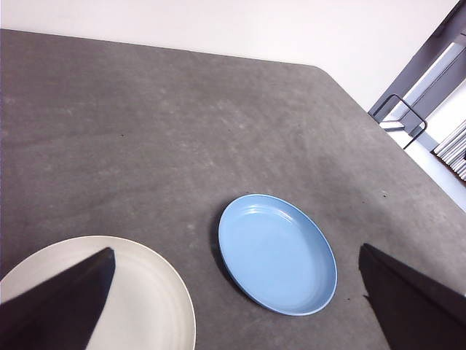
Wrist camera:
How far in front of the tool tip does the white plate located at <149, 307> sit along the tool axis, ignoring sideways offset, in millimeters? 201 millimeters
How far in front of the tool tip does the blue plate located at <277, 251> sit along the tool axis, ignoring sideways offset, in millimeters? 337 millimeters
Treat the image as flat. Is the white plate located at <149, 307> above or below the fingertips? below
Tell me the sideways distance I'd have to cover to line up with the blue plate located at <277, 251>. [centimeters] 6 centimeters right
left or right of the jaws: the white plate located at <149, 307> left
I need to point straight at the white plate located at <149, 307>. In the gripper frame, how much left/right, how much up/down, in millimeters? 103 millimeters left / 206 millimeters down
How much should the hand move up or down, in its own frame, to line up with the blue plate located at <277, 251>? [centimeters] 22 centimeters down
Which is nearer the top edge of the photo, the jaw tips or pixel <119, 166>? pixel <119, 166>
